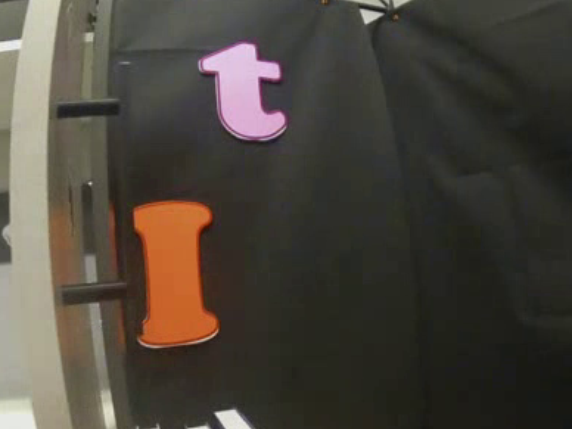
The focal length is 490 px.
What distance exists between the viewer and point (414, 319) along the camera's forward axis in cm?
110.3

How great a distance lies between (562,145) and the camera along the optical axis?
82.8 centimetres

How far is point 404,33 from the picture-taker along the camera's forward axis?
1230 millimetres

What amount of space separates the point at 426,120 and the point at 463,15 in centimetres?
34.3

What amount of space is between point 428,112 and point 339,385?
31.05 inches

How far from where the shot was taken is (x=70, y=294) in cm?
18.7

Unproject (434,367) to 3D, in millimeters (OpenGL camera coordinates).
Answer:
(367, -402, -1044)

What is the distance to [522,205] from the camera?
2.957 ft

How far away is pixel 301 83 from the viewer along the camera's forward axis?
1.171m

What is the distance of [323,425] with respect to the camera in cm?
96.1

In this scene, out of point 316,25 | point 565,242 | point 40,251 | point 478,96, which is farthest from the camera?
point 316,25

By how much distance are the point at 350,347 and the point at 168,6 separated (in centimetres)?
108.9

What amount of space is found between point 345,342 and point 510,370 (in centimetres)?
38.0

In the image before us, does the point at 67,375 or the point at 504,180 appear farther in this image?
the point at 504,180

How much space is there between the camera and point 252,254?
100.1cm

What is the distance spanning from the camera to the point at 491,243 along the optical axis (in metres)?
0.956

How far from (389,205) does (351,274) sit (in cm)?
23.0

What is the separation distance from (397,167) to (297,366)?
2.041ft

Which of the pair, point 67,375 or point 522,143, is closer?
point 67,375

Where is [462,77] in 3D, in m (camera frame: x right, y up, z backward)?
(0.423, 0.396, -1.059)

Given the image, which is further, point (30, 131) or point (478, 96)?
point (478, 96)

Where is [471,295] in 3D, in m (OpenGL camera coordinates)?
(0.416, -0.187, -0.985)

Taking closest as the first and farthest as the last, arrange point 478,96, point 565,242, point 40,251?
1. point 40,251
2. point 565,242
3. point 478,96
